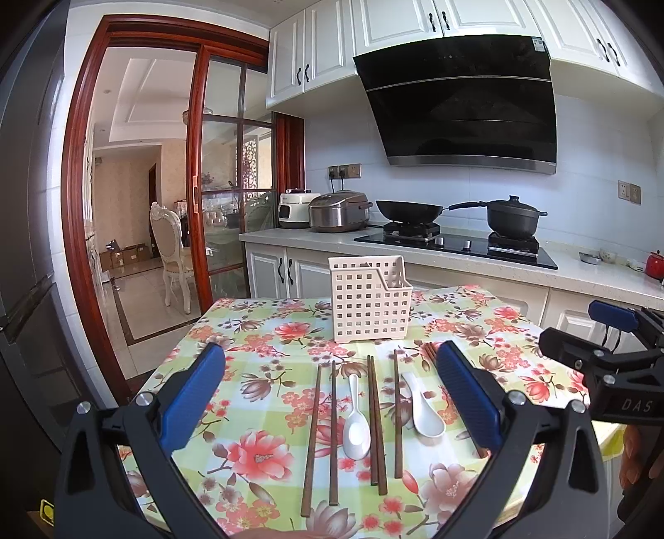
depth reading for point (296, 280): 4.1 ft
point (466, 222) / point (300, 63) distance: 4.4 ft
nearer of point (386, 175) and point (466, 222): Point (466, 222)
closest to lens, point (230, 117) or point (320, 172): Point (230, 117)
